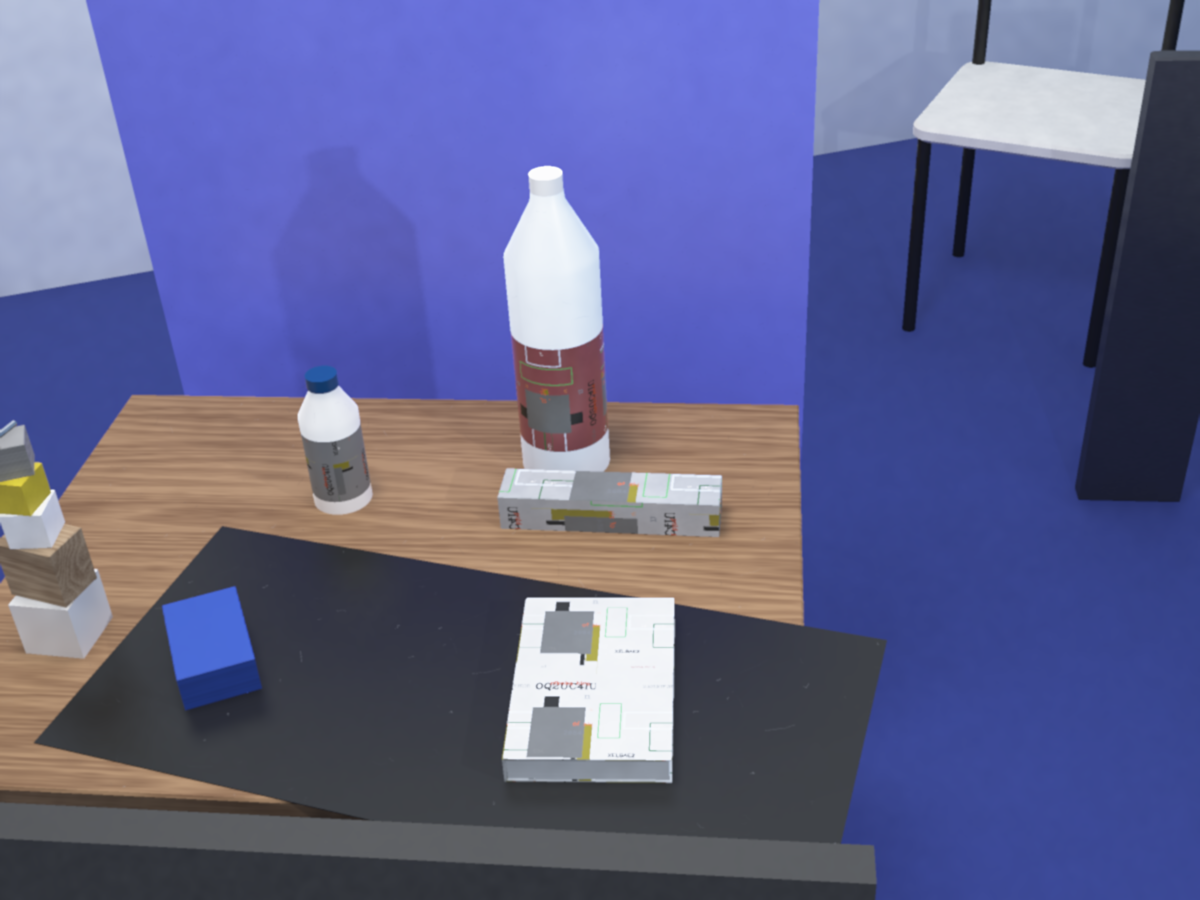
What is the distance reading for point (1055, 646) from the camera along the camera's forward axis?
221.7 centimetres

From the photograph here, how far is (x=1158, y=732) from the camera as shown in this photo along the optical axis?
6.754 ft

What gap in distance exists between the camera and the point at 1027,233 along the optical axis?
340.2 cm

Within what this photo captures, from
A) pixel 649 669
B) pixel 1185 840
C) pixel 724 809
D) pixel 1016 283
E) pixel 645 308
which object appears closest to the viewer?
pixel 724 809

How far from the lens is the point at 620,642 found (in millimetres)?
1171

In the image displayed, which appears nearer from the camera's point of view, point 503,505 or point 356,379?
point 503,505

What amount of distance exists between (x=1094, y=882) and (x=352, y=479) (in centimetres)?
113.9

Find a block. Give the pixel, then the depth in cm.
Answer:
(49, 568), 117.3 cm

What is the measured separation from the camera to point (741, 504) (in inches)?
53.66

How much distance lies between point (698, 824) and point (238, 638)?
1.367 feet

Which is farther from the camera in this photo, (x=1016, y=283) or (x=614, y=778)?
(x=1016, y=283)

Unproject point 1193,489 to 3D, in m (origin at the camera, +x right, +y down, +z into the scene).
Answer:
(1.060, 0.071, 2.535)

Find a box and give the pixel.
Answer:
(210, 648)

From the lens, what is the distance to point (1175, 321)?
230.5cm

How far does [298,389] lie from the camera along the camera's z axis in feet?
5.698

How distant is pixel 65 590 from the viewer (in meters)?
1.190

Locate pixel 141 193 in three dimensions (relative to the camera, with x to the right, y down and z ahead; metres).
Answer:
(-0.519, -0.290, 1.606)

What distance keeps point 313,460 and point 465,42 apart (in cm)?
46.7

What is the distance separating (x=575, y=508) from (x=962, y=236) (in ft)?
7.259
